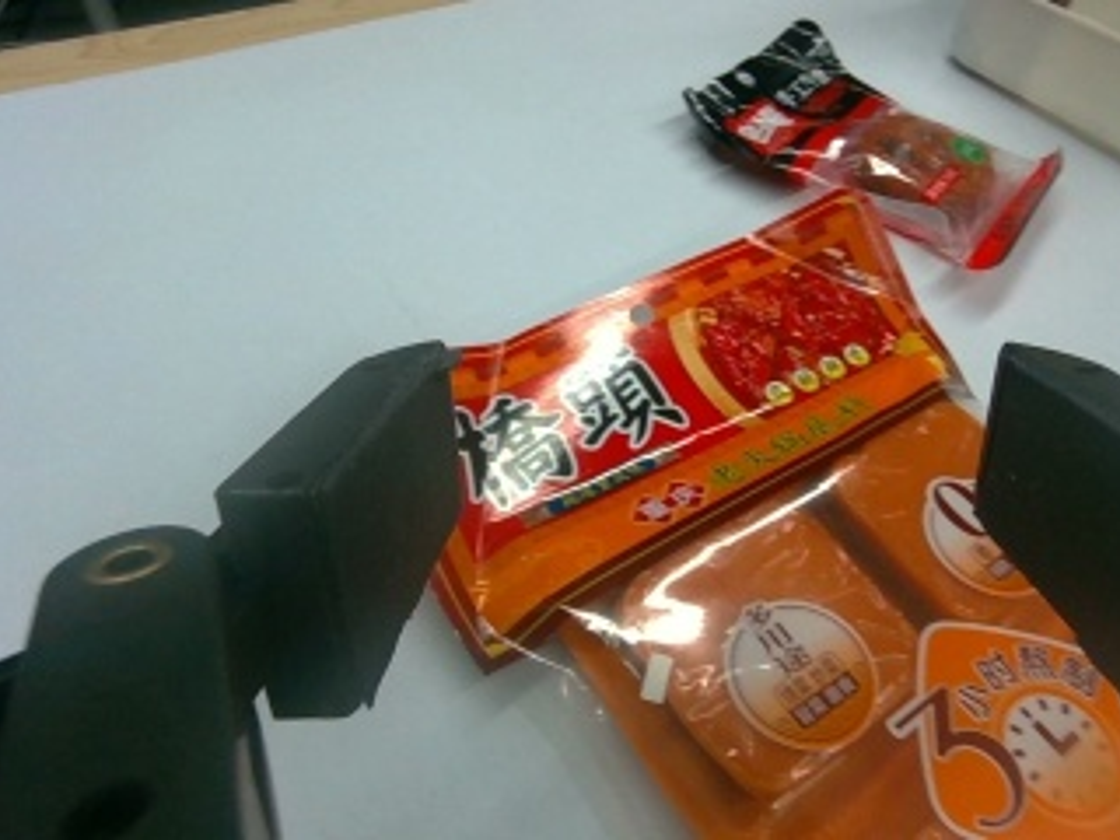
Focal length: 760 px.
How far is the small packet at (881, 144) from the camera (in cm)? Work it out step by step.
Physical size ≈ 15.2 cm
Edge pixels: (737, 66), (1026, 223)
Apparent size = √((1026 - 737)² + (223 - 66)²) = 329 px
Depth = focal length · physical size / apparent size = 760 · 15.2 / 329 = 35.1 cm
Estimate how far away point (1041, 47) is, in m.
0.381
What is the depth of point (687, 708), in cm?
16.6
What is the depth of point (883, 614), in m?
0.184
